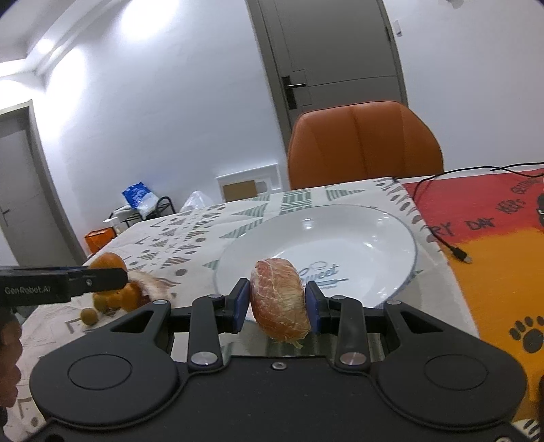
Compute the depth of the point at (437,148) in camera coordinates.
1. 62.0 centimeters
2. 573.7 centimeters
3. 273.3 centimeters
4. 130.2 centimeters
1.
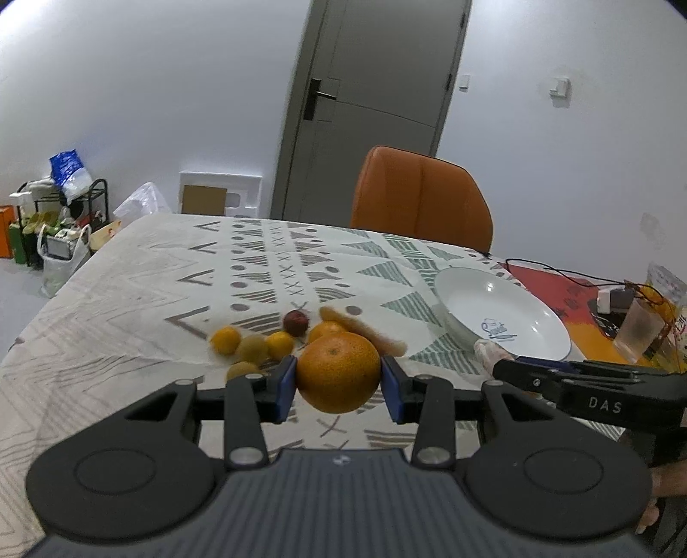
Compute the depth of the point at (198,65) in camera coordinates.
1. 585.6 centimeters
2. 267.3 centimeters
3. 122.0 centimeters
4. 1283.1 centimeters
3.
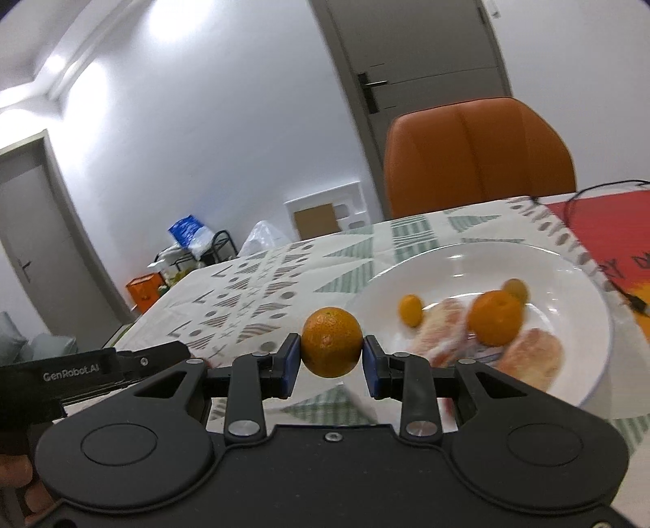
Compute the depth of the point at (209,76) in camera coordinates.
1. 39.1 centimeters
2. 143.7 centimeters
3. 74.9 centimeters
2.
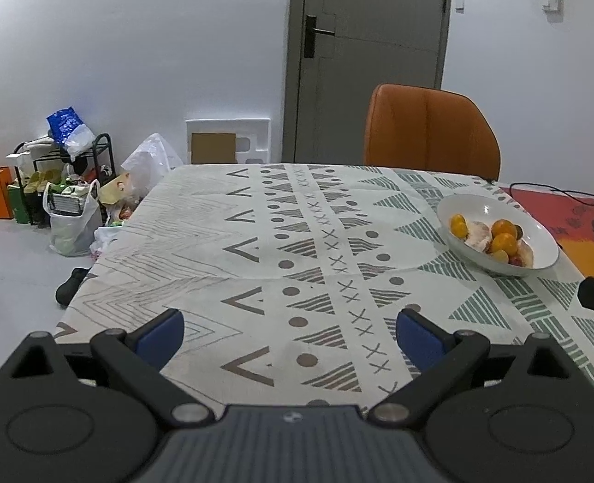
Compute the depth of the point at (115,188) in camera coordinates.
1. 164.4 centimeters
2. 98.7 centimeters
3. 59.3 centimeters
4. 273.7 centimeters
1.
